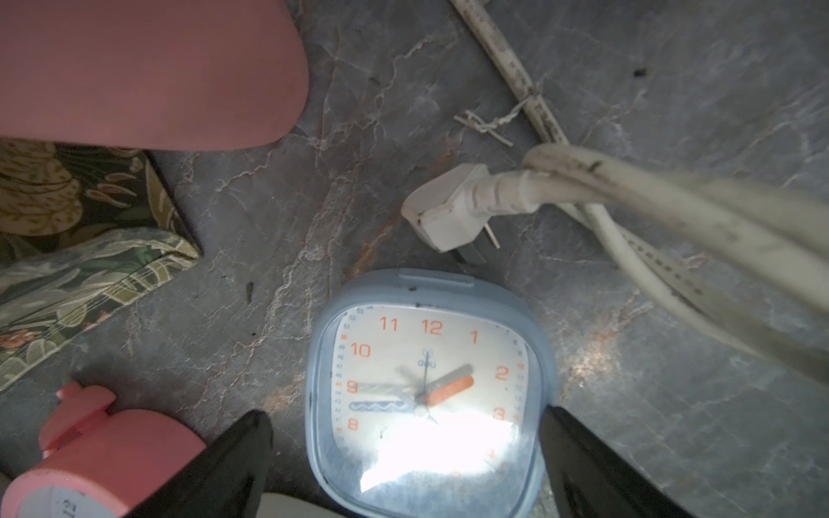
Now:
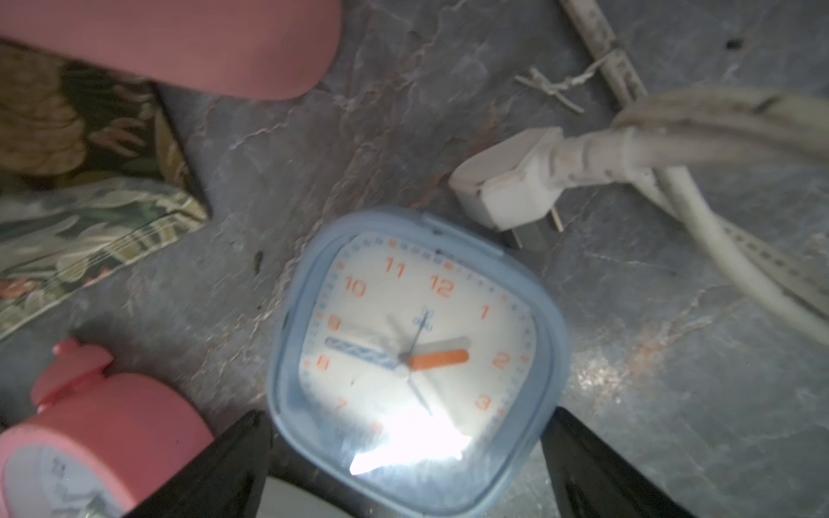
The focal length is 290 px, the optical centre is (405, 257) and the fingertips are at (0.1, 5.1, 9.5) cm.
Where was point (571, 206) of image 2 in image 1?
[523, 218]
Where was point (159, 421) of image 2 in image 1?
[166, 451]
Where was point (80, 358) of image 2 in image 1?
[83, 400]
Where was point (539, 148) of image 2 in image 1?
[466, 184]
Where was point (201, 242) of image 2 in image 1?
[195, 279]
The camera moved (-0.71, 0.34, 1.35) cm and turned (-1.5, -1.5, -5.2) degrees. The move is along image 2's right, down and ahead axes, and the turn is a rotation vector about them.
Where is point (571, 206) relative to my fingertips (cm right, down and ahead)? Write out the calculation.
In image 1: (523, 218)
Lens distortion: small
Without the rotation = (523, 218) rotated by (1.5, 1.5, 5.2) degrees = (536, 221)
Parallax in x = 536 - 571 = -35 px
Pixels from centre = 536 - 405 = 131 px
Depth = (focal length · move right - pixels from centre · move ahead) / parallax = (290 · (-0.71) - 131 · 1.35) / (-35) = (-205.9 - 176.85) / (-35) = -382.75 / (-35) = 10.9 cm
Right of the camera = (x - centre x) · depth / focal length = (571 - 405) · 10.9 / 290 = 6.2 cm
Down from the camera = (y - centre y) · depth / focal length = (206 - 257) · 10.9 / 290 = -1.9 cm
From the fingertips = (right, down, depth) - fingertips = (6.2, -1.9, 10.9) - (0.1, 5.1, 9.5) = (6.1, -7.0, 1.4) cm
Would closing now pinch that exact spot? no
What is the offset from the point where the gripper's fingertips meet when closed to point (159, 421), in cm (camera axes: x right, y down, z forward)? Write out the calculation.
In image 1: (166, 451)
Lens distortion: small
Without the rotation = (166, 451) rotated by (1.5, 1.5, 5.2) degrees = (167, 415)
Parallax in x = 167 - 159 = 8 px, too small to triangulate
Depth by eye ≈ 14.7 cm
Right of the camera ≈ -12.5 cm
Down from the camera ≈ 7.7 cm
From the fingertips = (right, down, depth) - fingertips = (-12.5, 7.7, 14.7) - (0.1, 5.1, 9.5) = (-12.6, 2.6, 5.2) cm
Would closing now pinch that exact spot? no
